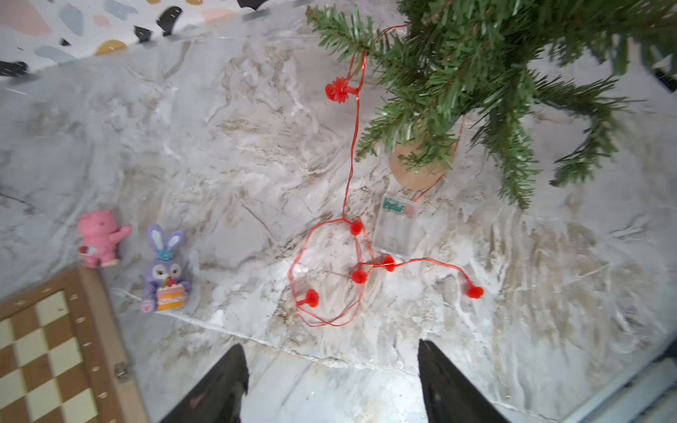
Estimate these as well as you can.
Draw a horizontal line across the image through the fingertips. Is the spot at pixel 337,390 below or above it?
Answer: below
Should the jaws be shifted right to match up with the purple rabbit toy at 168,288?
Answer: no
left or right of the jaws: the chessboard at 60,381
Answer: left
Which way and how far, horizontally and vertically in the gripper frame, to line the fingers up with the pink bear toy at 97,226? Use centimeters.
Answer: left 27.9, then down 4.5
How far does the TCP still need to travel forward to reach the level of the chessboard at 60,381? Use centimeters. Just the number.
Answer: 8.0
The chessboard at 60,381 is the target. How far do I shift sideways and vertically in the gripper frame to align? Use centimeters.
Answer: left 27.2, then down 15.0
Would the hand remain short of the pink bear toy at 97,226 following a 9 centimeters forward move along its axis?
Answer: yes
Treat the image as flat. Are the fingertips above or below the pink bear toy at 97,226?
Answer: below
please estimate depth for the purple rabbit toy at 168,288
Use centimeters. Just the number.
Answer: 26.4
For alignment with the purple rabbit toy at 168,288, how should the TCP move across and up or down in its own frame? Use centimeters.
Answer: left 18.5, then down 9.4
